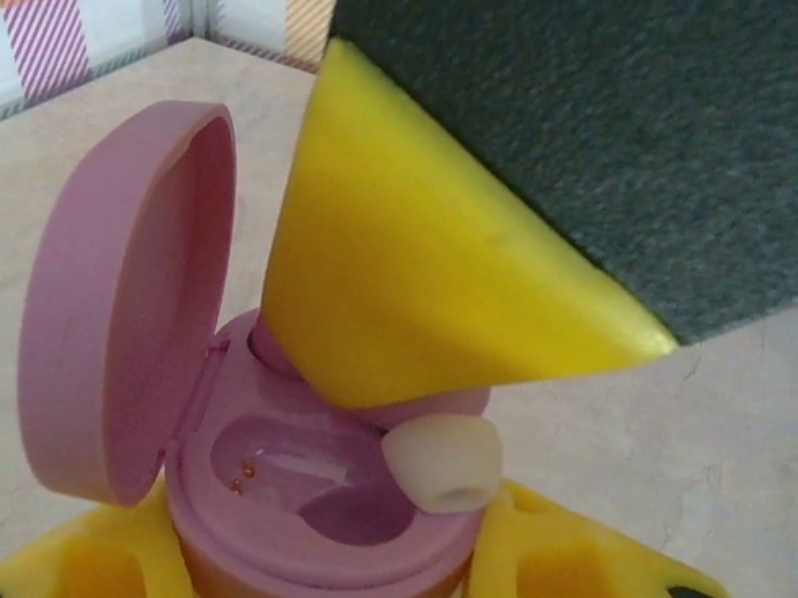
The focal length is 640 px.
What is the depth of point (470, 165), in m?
0.046
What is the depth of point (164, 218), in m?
0.091
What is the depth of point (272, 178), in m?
0.537
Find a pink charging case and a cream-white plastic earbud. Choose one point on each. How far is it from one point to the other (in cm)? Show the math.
Pink charging case: pixel (308, 549), depth ~ 6.5 cm
Cream-white plastic earbud: pixel (442, 456), depth ~ 7.4 cm
Gap across the image ~ 1.7 cm
Depth gap = 7.4 - 6.5 = 0.9 cm
Distance = sqrt(gap across the image**2 + depth gap**2) = sqrt(1.7**2 + 0.9**2) = 1.9 cm
